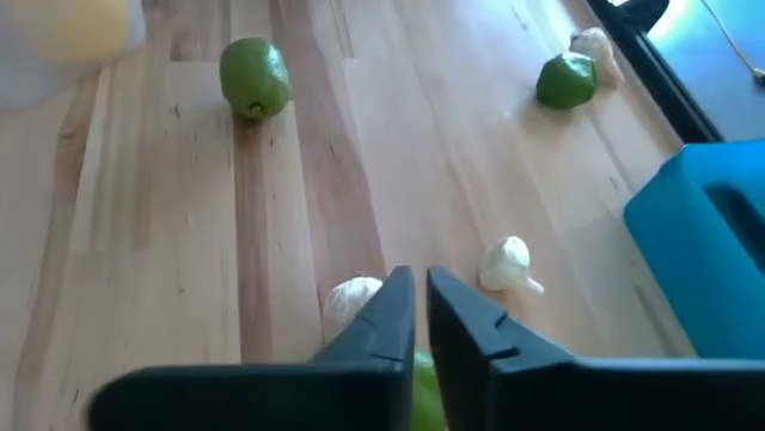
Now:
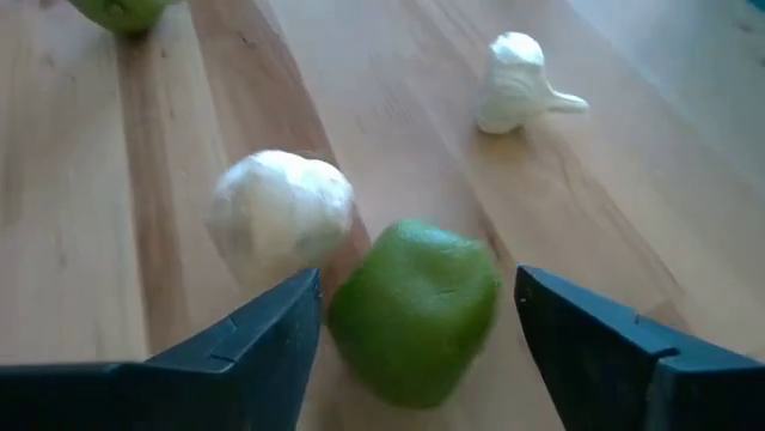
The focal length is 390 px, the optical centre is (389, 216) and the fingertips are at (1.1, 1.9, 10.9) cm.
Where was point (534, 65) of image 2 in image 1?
[524, 266]
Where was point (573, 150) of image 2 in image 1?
[529, 313]
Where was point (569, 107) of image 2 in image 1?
[534, 290]
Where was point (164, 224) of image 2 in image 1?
[260, 283]
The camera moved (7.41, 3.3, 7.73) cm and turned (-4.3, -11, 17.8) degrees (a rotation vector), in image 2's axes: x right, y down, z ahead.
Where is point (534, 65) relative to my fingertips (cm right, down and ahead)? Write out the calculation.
Same point in image 1: (524, 266)
Lens distortion: small
Without the rotation = (524, 266) rotated by (4.3, 11, -17.8) degrees = (619, 180)
Disparity in y = 180 − 65 = 115 px
Pixels from centre = 180 − 216 = -36 px
Depth = (focal length × move down − pixels from centre × move ahead) / disparity = (390 × 3.3 − (-36) × 7.73) / 115 = (1287 − (-278.28)) / 115 = 1565.28 / 115 = 13.6 cm
Right of the camera = (x − centre x) × depth / focal length = (534 − 389) × 13.6 / 390 = 5.1 cm
Down from the camera = (y − centre y) × depth / focal length = (65 − 216) × 13.6 / 390 = -5.3 cm
From the fingertips = (right, down, depth) − fingertips = (5.1, -5.3, 13.6) − (1.1, 1.9, 10.9) = (4.0, -7.2, 2.7) cm
If I closed now, would that point be between the fingertips? no
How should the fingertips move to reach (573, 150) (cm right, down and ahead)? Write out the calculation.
Same point in image 1: (529, 313)
Lens distortion: small
Without the rotation = (529, 313) rotated by (4.3, 11, -17.8) degrees = (639, 227)
Disparity in y = 227 − 150 = 77 px
Pixels from centre = 227 − 216 = 11 px
Depth = (focal length × move down − pixels from centre × move ahead) / disparity = (390 × 3.3 − 11 × 7.73) / 77 = (1287 − 85.03) / 77 = 1201.97 / 77 = 15.6 cm
Right of the camera = (x − centre x) × depth / focal length = (573 − 389) × 15.6 / 390 = 7.4 cm
Down from the camera = (y − centre y) × depth / focal length = (150 − 216) × 15.6 / 390 = -2.6 cm
From the fingertips = (right, down, depth) − fingertips = (7.4, -2.6, 15.6) − (1.1, 1.9, 10.9) = (6.3, -4.5, 4.7) cm
If I closed now, would that point be between the fingertips? no
